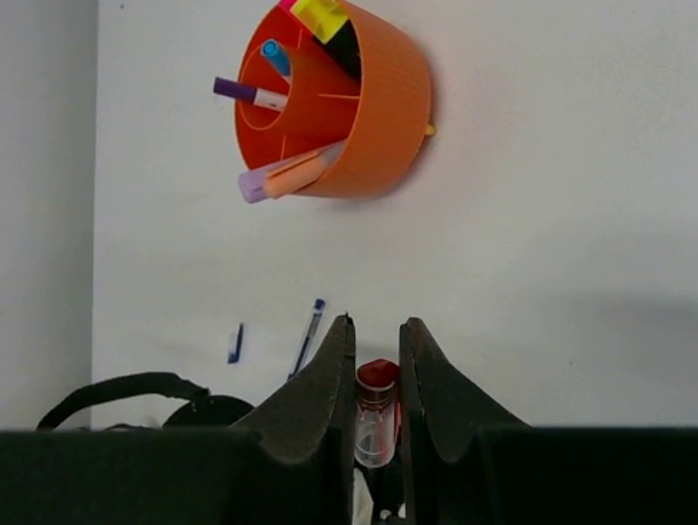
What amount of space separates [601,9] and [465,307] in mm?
223

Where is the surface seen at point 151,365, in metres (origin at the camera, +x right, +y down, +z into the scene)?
(-0.263, 0.136, 0.776)

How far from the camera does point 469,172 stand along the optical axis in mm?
415

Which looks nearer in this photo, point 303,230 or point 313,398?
point 313,398

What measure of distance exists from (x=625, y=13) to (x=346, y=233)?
280mm

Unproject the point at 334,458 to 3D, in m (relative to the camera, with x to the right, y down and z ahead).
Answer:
(-0.002, 0.025, 0.072)

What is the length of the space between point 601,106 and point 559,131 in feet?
0.100

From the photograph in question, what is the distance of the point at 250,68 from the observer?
0.418 meters

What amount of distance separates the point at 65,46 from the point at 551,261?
36.10 inches

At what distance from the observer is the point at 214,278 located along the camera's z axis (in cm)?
66.6

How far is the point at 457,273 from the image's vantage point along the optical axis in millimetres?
424

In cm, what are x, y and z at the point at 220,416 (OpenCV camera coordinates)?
(-6.0, 7.2, 27.1)

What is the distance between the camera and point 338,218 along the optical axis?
0.516 m

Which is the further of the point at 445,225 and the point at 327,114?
the point at 445,225

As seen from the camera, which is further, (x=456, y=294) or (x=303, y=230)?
(x=303, y=230)

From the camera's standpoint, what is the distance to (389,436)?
5.63 inches

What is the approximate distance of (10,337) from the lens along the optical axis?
927mm

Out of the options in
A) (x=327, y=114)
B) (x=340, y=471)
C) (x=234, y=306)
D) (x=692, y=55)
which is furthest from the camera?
(x=234, y=306)

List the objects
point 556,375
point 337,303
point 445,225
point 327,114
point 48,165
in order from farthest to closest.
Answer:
point 48,165 > point 337,303 > point 445,225 > point 327,114 > point 556,375

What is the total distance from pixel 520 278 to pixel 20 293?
0.845 meters

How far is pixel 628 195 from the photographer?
13.09 inches

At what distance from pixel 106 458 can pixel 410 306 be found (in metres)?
0.428

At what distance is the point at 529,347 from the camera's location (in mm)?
382
